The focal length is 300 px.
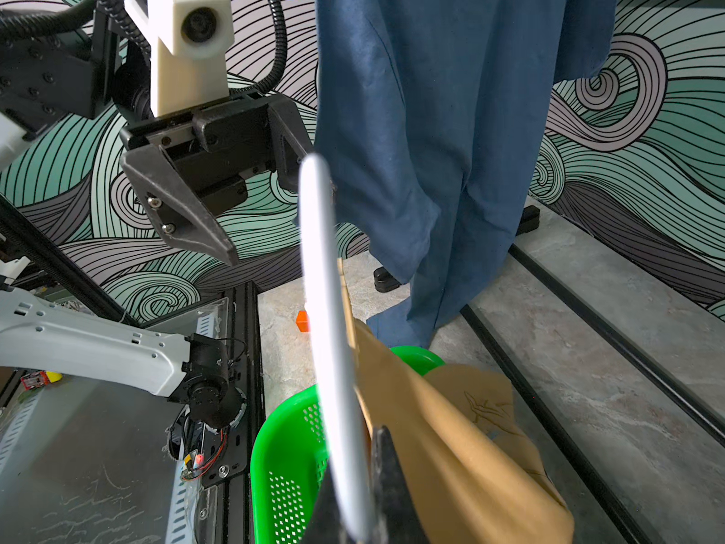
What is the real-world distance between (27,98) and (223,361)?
0.347 meters

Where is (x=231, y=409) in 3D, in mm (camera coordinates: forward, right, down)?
(491, -210, 205)

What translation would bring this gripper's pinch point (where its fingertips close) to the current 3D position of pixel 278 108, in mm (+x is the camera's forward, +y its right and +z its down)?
(126, -61, -162)

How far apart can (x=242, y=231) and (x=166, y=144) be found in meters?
0.520

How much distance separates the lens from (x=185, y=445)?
19.46 inches

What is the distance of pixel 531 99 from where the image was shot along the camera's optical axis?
0.411 meters

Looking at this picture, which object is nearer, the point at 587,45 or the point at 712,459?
the point at 712,459

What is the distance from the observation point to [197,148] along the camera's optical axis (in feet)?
0.696

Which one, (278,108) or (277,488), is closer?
(278,108)

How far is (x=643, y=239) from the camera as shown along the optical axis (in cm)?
56.5

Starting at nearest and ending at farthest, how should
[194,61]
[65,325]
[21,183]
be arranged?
[194,61]
[65,325]
[21,183]

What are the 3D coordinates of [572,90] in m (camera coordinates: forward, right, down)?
(0.599, 0.413, -0.332)

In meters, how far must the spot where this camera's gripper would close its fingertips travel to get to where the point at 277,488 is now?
0.352

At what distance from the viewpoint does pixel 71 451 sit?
0.546m

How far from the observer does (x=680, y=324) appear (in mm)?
474

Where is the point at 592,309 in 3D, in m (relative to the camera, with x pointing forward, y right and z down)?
(0.522, 0.390, 0.059)

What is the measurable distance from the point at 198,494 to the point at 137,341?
0.781ft

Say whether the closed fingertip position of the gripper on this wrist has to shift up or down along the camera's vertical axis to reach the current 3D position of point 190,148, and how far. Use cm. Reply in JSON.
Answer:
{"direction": "up", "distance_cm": 13.0}

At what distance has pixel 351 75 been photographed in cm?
23.0

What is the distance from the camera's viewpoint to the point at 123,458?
20.19 inches

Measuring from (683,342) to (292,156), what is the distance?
0.598 metres

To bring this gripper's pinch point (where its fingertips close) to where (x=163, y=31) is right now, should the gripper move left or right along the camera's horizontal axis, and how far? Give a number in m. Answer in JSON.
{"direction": "left", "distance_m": 0.103}

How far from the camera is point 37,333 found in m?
0.311

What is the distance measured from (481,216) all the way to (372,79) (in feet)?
1.131

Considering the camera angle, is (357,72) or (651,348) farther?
(651,348)

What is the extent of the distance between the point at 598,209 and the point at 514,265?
8.30 inches

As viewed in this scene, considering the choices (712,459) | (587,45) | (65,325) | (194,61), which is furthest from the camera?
(587,45)
